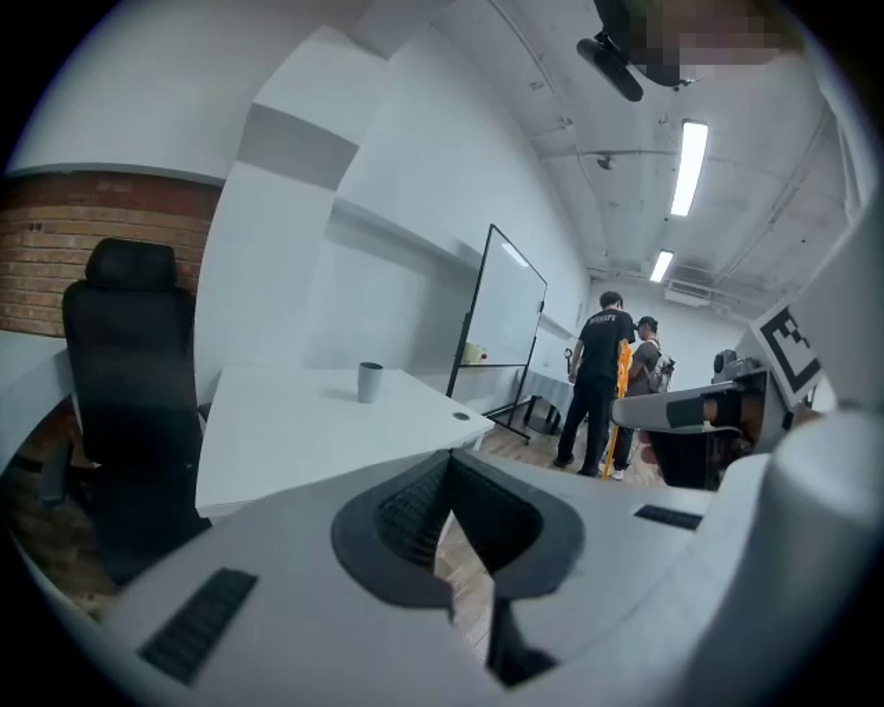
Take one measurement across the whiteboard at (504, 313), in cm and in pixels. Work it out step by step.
Actual size ≈ 87.7 cm
Opposite edges: (493, 365), (519, 252)
Apparent size = √((519 − 493)² + (365 − 252)²) = 116 px
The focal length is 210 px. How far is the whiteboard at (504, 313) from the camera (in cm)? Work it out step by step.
Depth = focal length × actual size / apparent size = 210 × 87.7 / 116 = 158.8 cm
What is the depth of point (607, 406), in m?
1.35
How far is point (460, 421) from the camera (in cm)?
67.6
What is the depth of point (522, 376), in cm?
208.7
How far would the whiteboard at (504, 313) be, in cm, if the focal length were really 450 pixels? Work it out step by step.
Depth = focal length × actual size / apparent size = 450 × 87.7 / 116 = 340.2 cm
